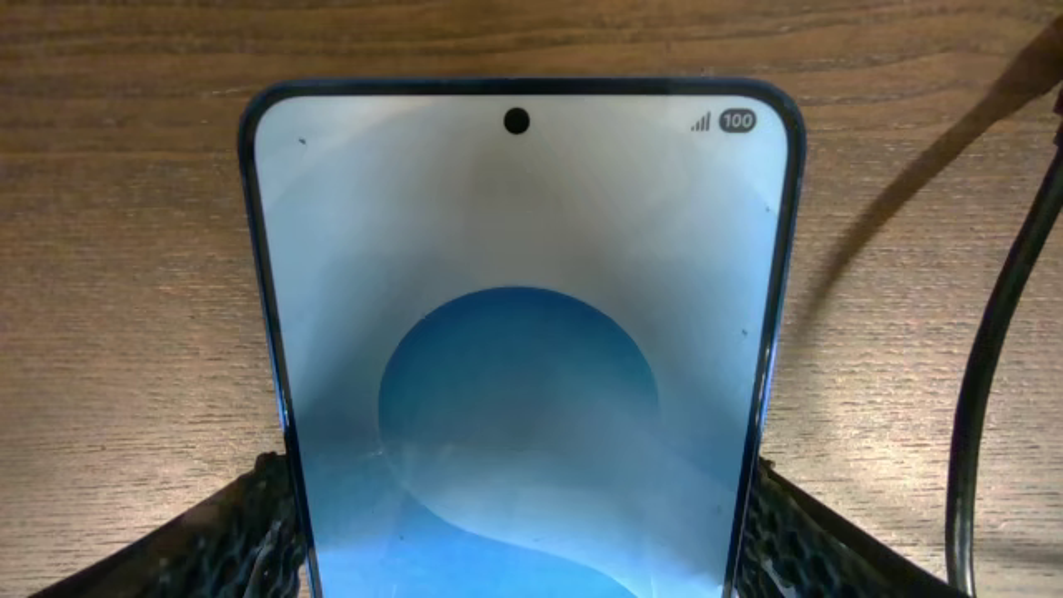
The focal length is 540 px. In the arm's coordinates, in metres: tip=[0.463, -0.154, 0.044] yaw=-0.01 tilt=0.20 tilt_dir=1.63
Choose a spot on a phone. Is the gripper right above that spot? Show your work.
Phone: pixel (522, 231)
Spot straight below the gripper: (527, 491)
Offset right in the picture: about -0.001 m
Offset up in the picture: about 0.047 m
Picture right, in the arm's axes = (cos(yaw), sin(yaw)) = (cos(-0.01), sin(-0.01)) = (1.000, -0.010)
Picture up, in the arm's axes = (-sin(yaw), cos(yaw)) = (0.010, 1.000)
Move = offset right * picture right + offset up * picture up = -0.001 * (1.000, -0.010) + 0.047 * (0.010, 1.000) = (-0.001, 0.047) m
New position = tip + move = (0.463, -0.154) + (-0.001, 0.047) = (0.462, -0.107) m
Length of the move = sqrt((-0.001)^2 + 0.047^2) = 0.047 m
Lined up (within 0.02 m)? 0.047 >= 0.02, so no
